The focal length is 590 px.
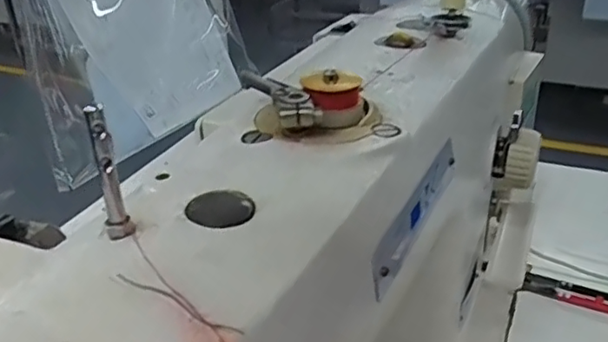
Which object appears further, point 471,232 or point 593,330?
point 471,232

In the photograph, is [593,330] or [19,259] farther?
[593,330]

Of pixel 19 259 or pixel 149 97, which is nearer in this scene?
pixel 19 259

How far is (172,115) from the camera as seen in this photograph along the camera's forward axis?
2.089 ft

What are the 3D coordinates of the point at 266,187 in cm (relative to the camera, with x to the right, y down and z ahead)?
(-1.2, 0.5, 19.2)

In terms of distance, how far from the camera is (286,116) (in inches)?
8.52

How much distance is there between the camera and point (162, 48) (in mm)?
626

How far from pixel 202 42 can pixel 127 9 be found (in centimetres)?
9.7

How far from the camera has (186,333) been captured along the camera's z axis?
0.450 feet

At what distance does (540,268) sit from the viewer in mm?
493

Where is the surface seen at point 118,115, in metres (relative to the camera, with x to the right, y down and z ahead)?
(-0.183, -0.054, 0.584)

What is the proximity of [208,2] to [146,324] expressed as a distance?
1.953 ft

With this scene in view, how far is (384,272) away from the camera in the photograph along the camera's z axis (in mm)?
208

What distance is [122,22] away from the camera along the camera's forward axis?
0.595m

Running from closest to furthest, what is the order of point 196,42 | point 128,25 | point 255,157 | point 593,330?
point 255,157
point 593,330
point 128,25
point 196,42

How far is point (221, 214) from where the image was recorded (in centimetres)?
17.7

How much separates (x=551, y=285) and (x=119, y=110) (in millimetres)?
423

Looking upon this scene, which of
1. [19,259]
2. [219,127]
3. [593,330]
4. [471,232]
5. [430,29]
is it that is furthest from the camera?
[471,232]

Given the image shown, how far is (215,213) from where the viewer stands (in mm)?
177

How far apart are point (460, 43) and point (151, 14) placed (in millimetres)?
373

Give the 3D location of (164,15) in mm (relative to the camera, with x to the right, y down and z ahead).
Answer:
(-147, -164, 626)

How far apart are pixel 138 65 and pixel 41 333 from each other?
1.676ft

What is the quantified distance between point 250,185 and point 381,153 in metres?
0.053
